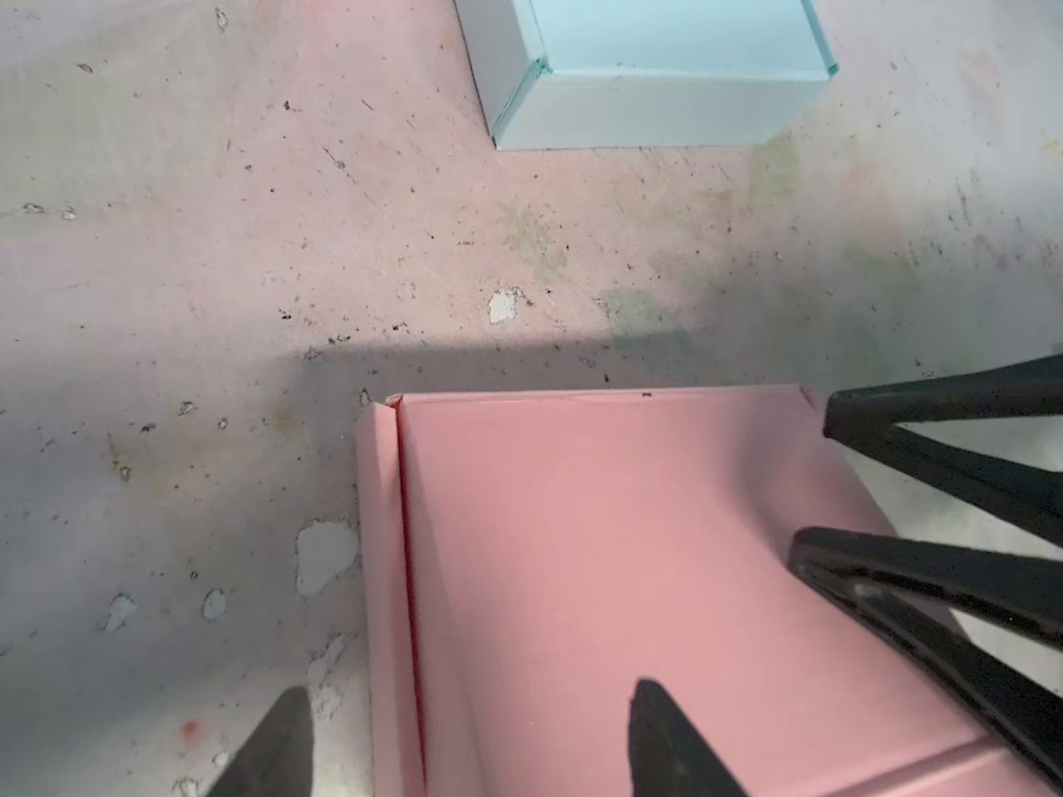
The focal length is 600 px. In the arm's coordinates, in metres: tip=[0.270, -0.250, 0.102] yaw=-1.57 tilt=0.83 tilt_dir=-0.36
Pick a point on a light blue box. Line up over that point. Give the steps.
Light blue box: at (642, 29)
Going straight down, the gripper lands at: (353, 647)
Offset right in the image: about 0.090 m
Offset up in the image: about 0.199 m
Image right, in the arm's axes = (cos(yaw), sin(yaw)) = (cos(-1.57), sin(-1.57)) = (0.001, -1.000)
Image up, in the arm's axes = (-sin(yaw), cos(yaw)) = (1.000, 0.001)
Move = offset right * image right + offset up * image up = 0.090 * (0.001, -1.000) + 0.199 * (1.000, 0.001) = (0.199, -0.090) m
Target = tip + move = (0.270, -0.250) + (0.199, -0.090) = (0.469, -0.340) m
Distance to move = sqrt(0.199^2 + (-0.090)^2) = 0.218 m
Lined up already (within 0.02 m)? 0.218 >= 0.02, so no
